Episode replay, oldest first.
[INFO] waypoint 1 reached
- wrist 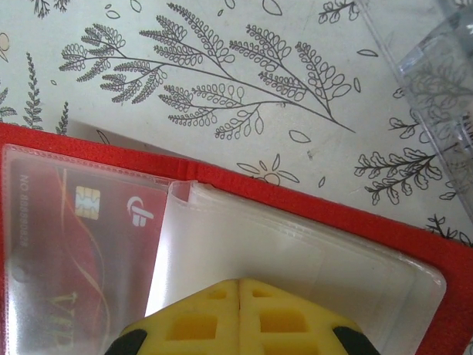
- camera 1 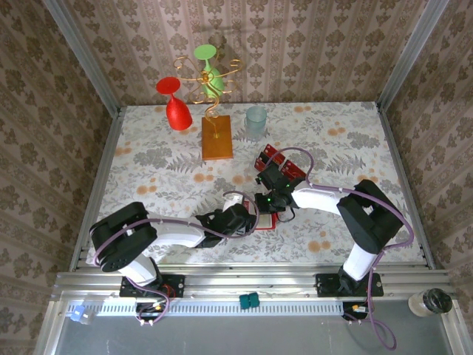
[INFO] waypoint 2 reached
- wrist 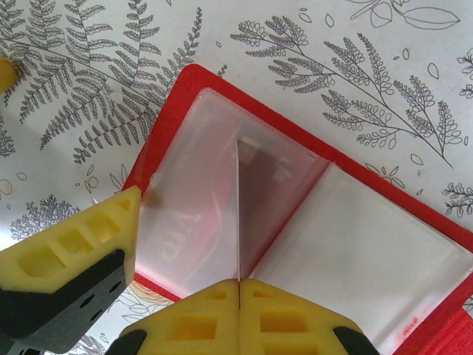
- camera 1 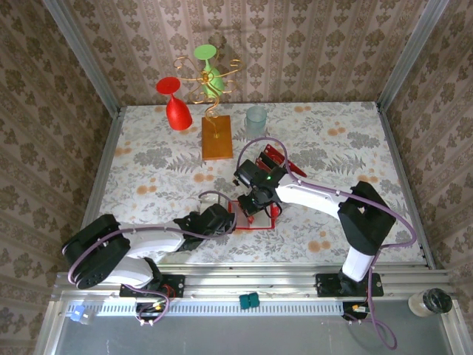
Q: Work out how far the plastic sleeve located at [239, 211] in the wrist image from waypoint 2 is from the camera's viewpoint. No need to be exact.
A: 14 centimetres
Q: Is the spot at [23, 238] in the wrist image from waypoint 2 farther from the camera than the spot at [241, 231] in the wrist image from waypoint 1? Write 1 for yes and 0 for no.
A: 1
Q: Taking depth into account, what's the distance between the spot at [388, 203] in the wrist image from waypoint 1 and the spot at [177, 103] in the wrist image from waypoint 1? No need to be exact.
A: 7 centimetres
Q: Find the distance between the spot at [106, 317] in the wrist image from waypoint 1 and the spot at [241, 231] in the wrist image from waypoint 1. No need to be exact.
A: 7 centimetres
